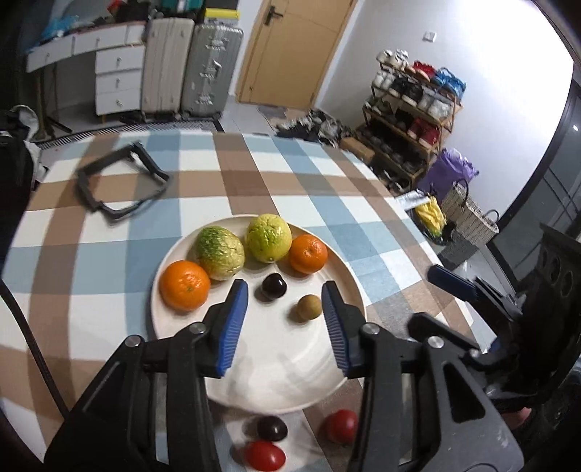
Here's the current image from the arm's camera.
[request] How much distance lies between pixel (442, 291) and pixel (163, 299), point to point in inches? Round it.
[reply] 16 inches
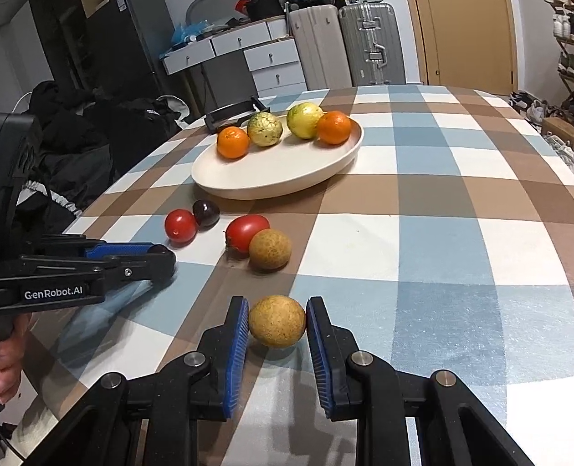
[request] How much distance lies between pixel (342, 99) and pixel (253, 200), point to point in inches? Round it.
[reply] 13 inches
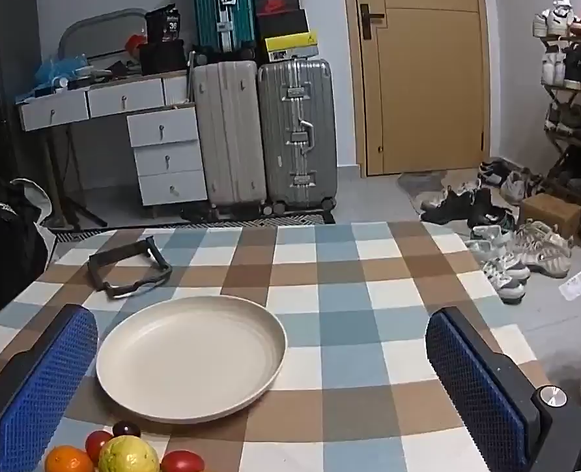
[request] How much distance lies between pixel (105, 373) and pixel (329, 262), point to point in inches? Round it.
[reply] 14 inches
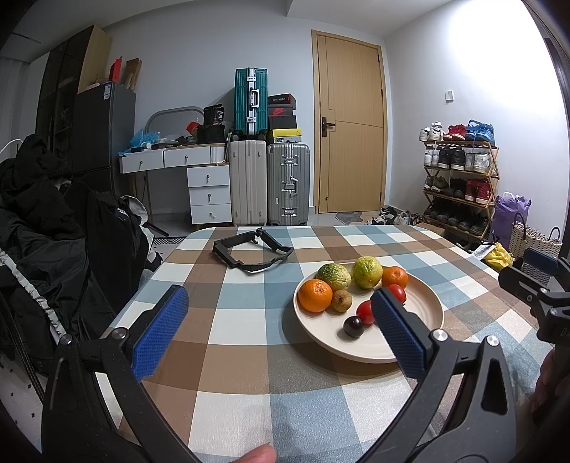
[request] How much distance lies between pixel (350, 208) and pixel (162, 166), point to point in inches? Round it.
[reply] 81 inches
